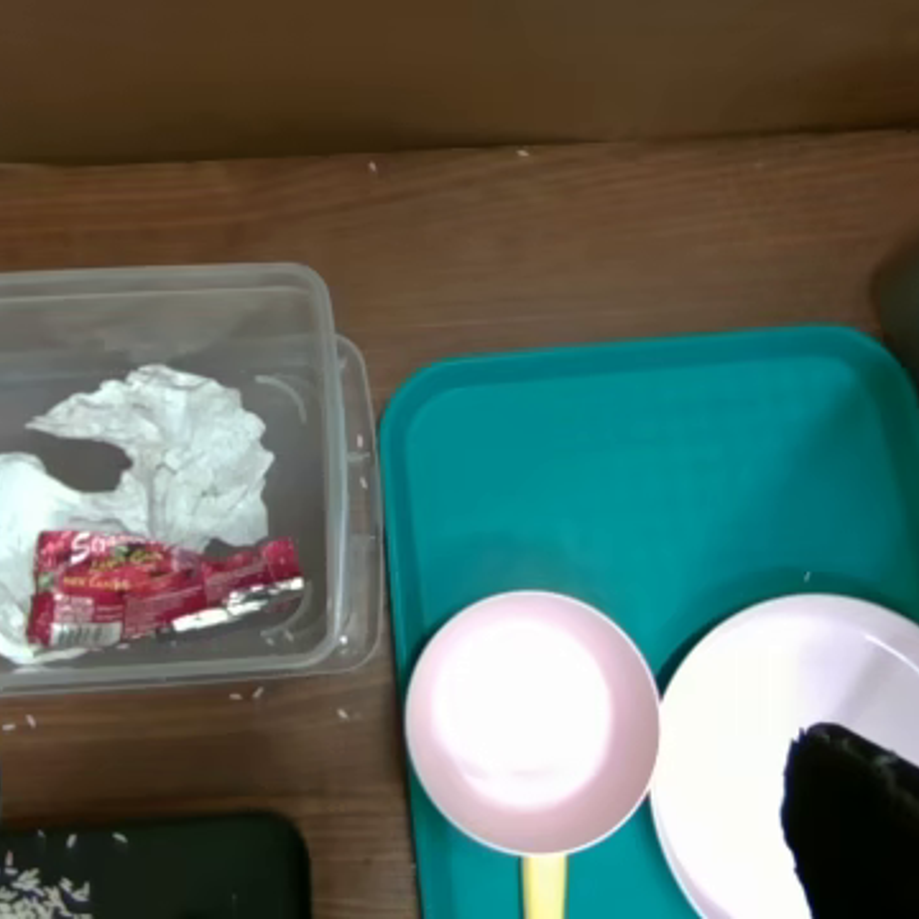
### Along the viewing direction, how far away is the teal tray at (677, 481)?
Its depth is about 18.3 inches.

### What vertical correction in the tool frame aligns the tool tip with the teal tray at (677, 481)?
It's 5.6 inches down.

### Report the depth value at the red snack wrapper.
It's 16.6 inches away.

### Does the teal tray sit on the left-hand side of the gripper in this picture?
No.

